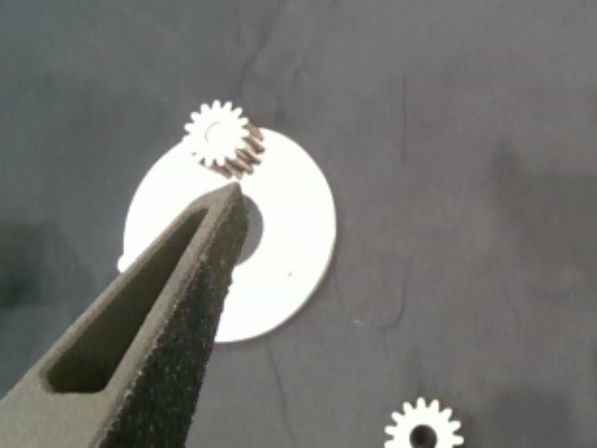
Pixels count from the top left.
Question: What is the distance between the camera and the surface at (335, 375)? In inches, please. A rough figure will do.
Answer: Looks like 15 inches.

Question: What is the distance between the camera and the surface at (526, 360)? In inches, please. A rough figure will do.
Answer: Looks like 13 inches.

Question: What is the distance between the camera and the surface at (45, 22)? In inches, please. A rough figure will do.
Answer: Looks like 20 inches.

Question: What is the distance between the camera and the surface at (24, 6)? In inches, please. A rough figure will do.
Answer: Looks like 20 inches.

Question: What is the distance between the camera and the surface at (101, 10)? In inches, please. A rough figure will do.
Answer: Looks like 20 inches.

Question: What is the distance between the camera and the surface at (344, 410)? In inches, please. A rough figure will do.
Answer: Looks like 14 inches.

